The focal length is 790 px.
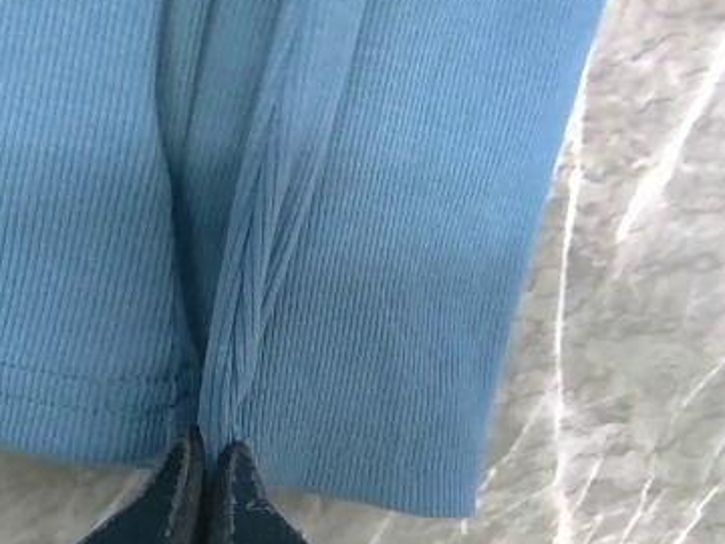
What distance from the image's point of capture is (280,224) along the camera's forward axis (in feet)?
0.547

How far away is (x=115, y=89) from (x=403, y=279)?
0.243 feet

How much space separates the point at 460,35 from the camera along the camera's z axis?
0.178 metres

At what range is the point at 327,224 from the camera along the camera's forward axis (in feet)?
0.564

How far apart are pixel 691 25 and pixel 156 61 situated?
0.448ft

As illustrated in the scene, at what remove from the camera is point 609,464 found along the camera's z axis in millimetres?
236

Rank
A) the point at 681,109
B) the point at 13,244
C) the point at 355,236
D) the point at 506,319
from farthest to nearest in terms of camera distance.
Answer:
1. the point at 681,109
2. the point at 506,319
3. the point at 355,236
4. the point at 13,244

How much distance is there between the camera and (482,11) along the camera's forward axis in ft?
0.589

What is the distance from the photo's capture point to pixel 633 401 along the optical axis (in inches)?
9.25

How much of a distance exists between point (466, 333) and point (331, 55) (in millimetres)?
72

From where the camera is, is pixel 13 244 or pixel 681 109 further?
pixel 681 109

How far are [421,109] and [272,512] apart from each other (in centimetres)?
10.4

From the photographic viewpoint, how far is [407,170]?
0.178 meters

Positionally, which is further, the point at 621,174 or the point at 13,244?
the point at 621,174

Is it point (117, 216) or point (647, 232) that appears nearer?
point (117, 216)

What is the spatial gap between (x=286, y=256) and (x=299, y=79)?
0.036 metres

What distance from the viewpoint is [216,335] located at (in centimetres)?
16.2

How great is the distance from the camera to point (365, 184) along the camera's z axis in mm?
174

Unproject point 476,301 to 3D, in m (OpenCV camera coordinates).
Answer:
(0.026, 0.007, 0.193)

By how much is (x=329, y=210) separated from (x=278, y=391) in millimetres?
41

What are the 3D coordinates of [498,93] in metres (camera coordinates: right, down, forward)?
(0.029, -0.039, 0.186)

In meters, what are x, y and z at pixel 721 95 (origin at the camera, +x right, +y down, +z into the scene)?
(0.092, -0.045, 0.225)

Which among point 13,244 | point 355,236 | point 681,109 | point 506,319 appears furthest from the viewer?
point 681,109
